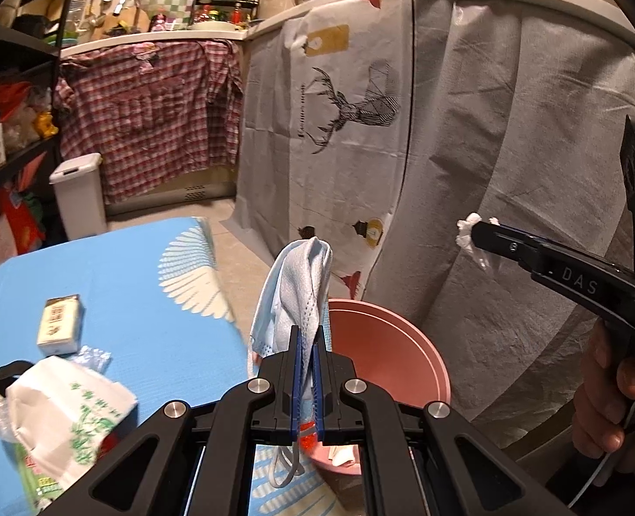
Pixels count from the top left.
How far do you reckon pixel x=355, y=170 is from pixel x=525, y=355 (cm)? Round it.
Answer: 42
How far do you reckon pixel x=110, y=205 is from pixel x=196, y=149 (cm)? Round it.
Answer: 49
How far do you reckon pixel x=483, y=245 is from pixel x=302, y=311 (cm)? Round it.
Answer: 13
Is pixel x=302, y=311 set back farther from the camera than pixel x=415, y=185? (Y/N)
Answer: N.
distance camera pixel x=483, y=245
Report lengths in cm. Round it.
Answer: 16
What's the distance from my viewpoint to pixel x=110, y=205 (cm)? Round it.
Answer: 95
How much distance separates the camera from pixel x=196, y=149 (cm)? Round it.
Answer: 100
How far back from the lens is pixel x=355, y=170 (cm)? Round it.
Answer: 49
